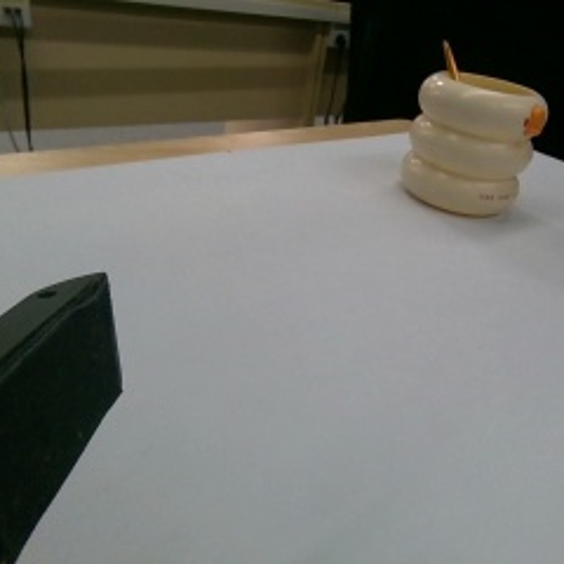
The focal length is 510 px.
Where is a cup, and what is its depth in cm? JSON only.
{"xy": [482, 118], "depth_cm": 38.1}
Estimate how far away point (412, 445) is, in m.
0.21
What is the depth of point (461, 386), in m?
0.24
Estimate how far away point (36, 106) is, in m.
1.40
